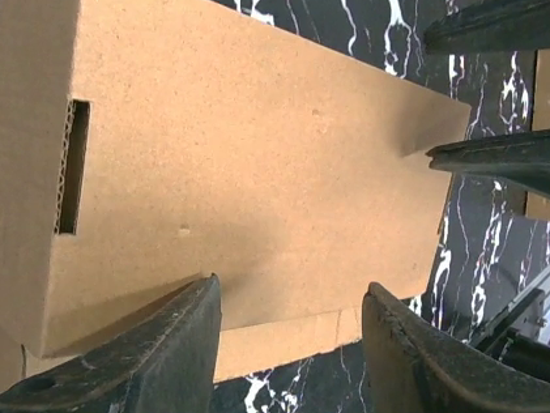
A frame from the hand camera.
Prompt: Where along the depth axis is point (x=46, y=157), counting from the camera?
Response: 12 cm

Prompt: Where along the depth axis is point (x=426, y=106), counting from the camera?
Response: 20 cm

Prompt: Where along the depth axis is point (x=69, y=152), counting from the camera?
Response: 12 cm

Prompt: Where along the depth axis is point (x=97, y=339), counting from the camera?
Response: 13 cm

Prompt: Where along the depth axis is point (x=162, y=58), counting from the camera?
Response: 12 cm

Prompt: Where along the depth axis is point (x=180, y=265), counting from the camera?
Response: 14 cm

